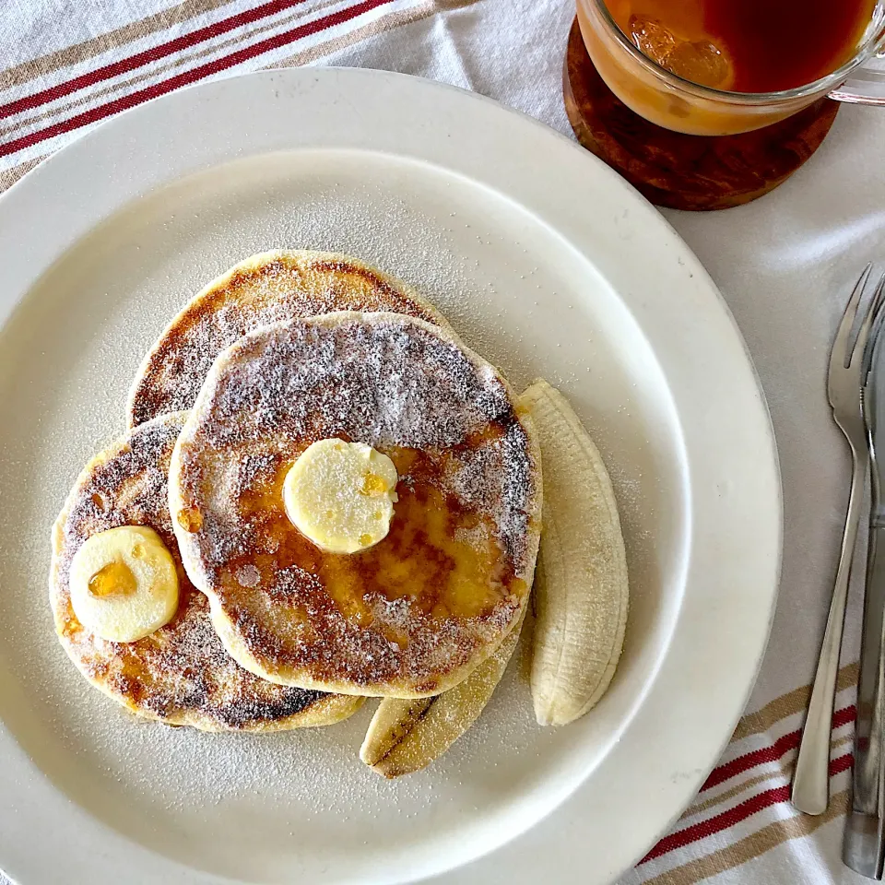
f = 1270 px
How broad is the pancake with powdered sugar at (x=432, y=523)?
About 12.4cm.

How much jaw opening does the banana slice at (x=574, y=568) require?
About 2.9cm.

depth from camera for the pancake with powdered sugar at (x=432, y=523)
About 40.0cm.

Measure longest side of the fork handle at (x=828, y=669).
About 12.8cm.

